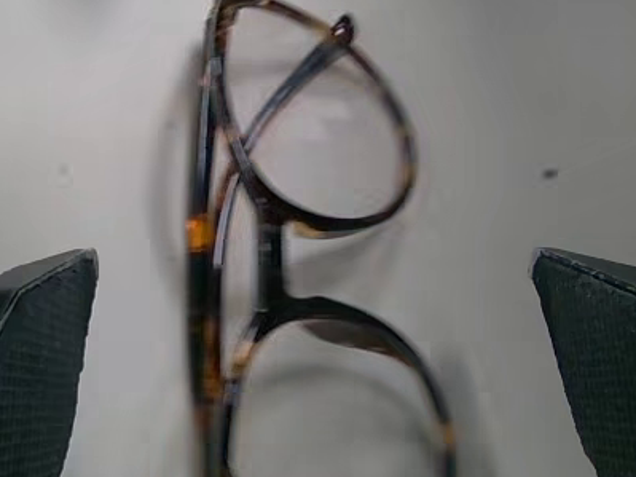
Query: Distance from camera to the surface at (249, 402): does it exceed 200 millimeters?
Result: No
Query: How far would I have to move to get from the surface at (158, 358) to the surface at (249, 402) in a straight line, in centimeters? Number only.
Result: 2.0
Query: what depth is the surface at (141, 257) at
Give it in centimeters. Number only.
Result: 12.8
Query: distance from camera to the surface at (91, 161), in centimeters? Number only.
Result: 13.4
